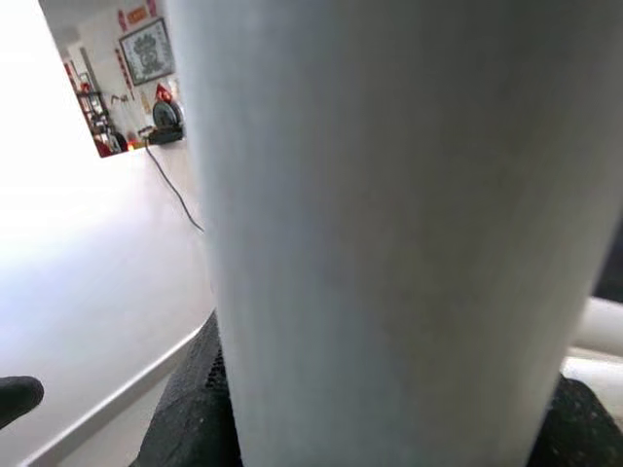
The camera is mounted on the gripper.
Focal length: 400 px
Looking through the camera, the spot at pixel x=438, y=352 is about 5.4 cm away.
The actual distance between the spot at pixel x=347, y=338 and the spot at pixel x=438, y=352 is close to 1.3 cm.
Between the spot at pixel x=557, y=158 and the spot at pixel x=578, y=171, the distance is 0.4 cm.
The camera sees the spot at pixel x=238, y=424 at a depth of 6.4 cm.
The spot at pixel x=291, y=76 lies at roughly 5.0 cm from the camera.
